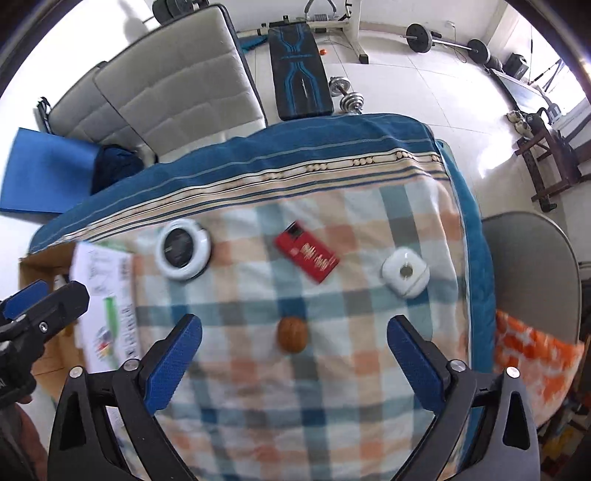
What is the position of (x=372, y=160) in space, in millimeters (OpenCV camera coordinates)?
(90, -106, 232)

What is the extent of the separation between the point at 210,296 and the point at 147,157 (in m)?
0.70

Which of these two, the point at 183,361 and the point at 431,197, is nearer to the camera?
the point at 183,361

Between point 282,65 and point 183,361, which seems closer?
point 183,361

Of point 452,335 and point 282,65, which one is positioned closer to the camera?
point 452,335

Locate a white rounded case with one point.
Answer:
(405, 273)

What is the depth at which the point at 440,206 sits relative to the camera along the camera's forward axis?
0.22 meters

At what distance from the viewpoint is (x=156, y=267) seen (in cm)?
26.2

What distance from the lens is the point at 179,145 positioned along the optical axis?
626 millimetres

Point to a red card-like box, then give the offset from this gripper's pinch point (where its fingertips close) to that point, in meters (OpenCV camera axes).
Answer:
(307, 252), offset (0.013, -0.039, 0.110)

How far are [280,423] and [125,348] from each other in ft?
0.71

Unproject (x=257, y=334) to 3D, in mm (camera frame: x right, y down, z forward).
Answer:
(-40, 90, 241)

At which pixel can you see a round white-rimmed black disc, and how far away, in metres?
(183, 249), 0.239 metres

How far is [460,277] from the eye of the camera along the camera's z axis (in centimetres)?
21.3

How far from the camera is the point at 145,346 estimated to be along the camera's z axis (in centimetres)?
24.9

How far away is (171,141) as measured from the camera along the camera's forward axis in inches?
23.42

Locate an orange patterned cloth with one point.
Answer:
(532, 344)

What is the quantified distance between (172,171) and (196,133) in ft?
1.47

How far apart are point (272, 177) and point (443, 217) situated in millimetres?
204

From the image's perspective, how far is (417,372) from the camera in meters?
0.07

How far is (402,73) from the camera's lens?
1.05m
